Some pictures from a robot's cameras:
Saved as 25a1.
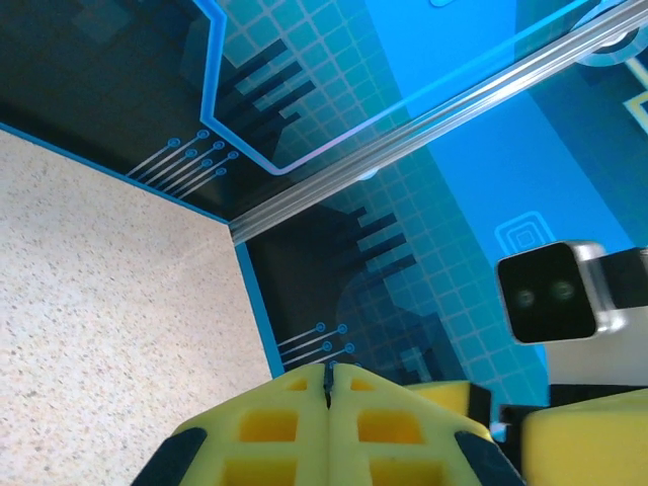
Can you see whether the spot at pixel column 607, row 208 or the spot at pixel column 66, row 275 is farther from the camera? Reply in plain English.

The spot at pixel column 607, row 208 is deeper.

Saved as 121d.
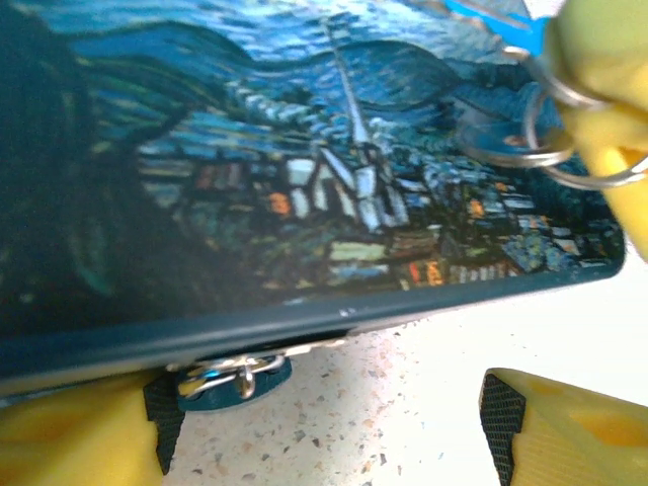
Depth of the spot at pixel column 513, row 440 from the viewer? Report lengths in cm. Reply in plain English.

I'd say 7.7 cm.

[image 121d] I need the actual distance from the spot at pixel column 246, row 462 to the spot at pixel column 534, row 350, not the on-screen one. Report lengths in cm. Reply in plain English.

Best guess: 13.7 cm.

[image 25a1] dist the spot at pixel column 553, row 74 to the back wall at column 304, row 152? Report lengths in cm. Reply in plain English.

Somewhere around 44.5 cm.

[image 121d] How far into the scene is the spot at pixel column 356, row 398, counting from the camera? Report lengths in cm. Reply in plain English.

Close to 12.5 cm.

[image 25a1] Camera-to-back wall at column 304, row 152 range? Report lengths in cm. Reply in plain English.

Close to 70.1 cm.

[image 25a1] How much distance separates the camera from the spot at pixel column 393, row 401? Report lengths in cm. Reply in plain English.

7.2 cm.

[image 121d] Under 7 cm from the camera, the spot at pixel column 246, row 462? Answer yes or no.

No

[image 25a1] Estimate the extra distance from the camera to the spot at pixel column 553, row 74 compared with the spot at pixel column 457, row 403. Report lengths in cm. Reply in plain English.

Around 49.0 cm deeper.

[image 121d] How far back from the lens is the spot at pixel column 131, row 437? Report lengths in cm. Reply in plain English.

7.2 cm.

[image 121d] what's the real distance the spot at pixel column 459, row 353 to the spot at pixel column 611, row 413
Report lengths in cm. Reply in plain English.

About 8.6 cm, straight-line.

